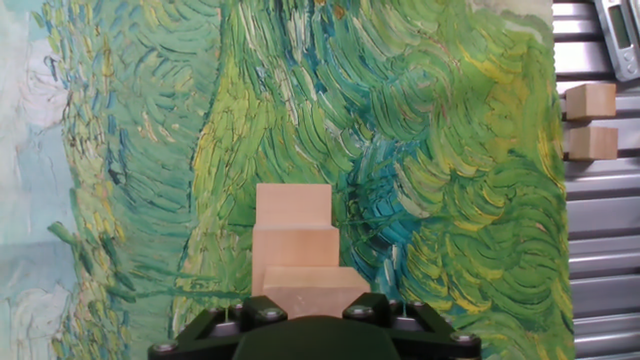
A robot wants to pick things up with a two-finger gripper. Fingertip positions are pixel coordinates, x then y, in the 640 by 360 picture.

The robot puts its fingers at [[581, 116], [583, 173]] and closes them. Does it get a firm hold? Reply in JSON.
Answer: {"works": false, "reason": "blocked"}

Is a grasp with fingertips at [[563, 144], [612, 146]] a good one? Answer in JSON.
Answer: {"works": true}

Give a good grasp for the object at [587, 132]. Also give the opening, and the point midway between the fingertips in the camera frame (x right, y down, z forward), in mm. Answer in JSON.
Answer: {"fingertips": [[552, 146], [622, 144]], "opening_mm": 76, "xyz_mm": [262, -30, 447]}

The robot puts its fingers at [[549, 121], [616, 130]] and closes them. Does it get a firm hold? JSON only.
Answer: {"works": false, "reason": "blocked"}

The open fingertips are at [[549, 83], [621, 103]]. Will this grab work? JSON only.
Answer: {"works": true}

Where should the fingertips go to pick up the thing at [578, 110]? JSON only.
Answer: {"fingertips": [[551, 103], [617, 111]]}

